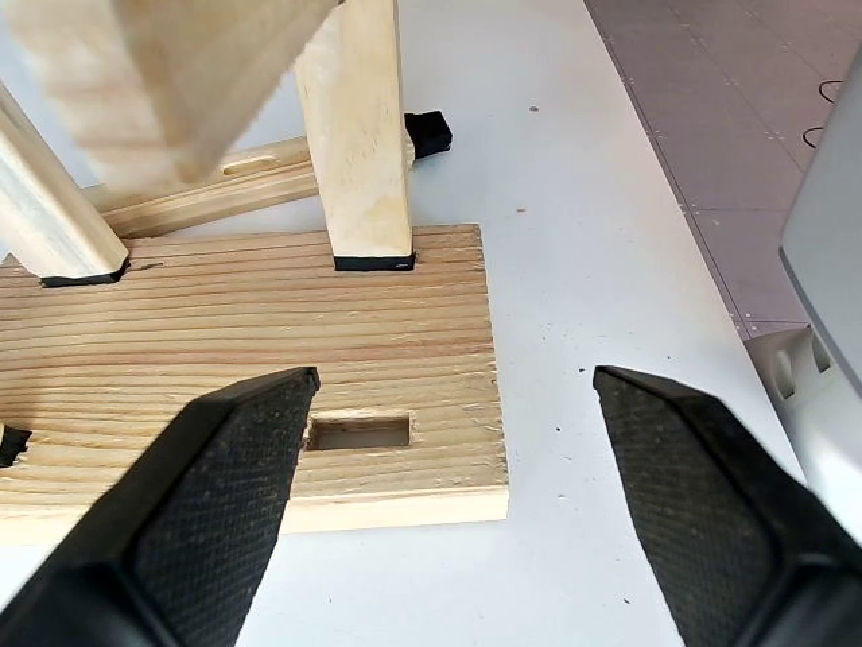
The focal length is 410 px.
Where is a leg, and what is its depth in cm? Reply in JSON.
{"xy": [348, 68], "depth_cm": 14.4}
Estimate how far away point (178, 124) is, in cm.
6.2
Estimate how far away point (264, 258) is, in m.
0.21
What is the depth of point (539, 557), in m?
0.15
